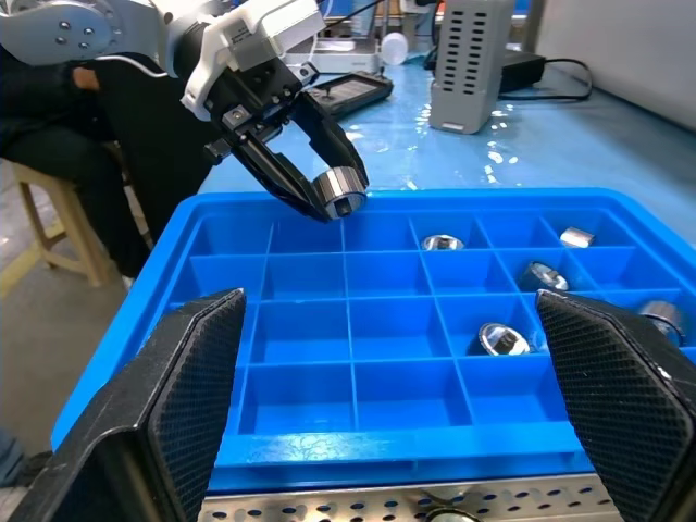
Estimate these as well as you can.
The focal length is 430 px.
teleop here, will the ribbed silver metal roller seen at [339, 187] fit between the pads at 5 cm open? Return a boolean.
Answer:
True
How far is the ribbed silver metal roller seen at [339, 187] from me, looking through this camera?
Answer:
About 26.6 cm
